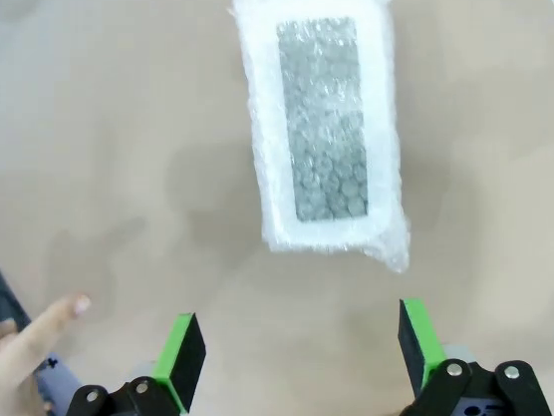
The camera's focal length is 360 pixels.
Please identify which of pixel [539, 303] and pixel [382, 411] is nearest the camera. Pixel [539, 303]
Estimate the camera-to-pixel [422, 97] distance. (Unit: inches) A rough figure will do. 9in
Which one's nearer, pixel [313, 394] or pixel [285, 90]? Pixel [285, 90]
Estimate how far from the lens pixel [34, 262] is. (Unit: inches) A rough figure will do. 12in
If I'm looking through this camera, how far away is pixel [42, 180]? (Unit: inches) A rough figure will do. 11in
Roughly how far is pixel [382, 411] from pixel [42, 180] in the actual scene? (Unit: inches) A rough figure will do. 16in
